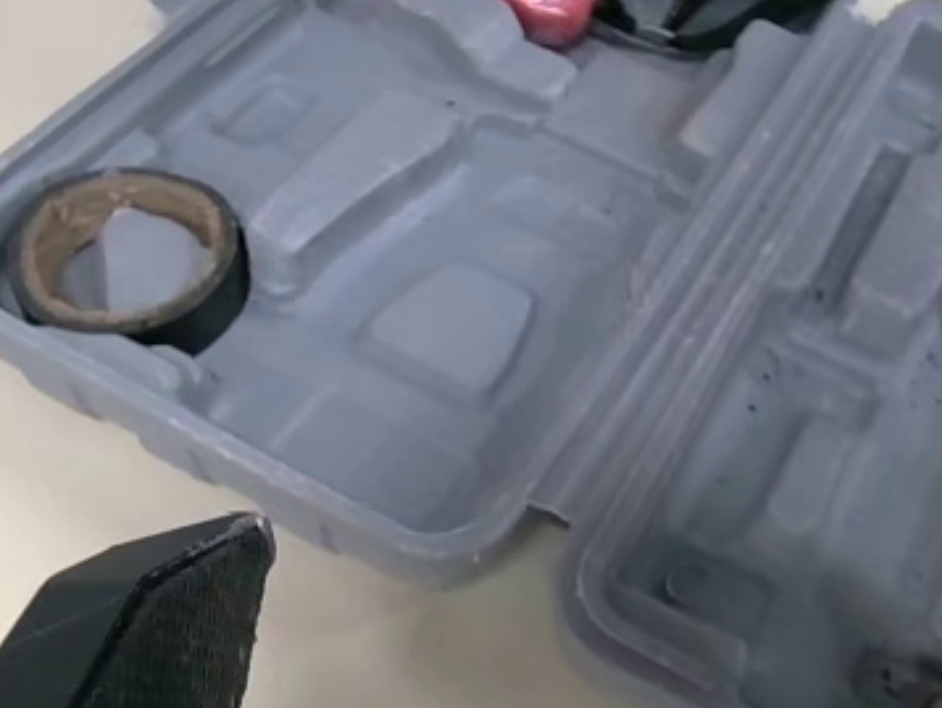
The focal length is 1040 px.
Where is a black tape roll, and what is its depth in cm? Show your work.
Position in the image: (69, 214)
Edge pixels: (15, 233), (248, 275)
Apparent span = √((248 - 15)² + (275 - 233)²) = 237 px
Physical span ≈ 4.5 cm
Depth = focal length · physical span / apparent span = 1040 · 4.5 / 237 = 19.7 cm
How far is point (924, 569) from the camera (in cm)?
18.0
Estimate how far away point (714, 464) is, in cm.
18.7
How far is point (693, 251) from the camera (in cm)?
20.4
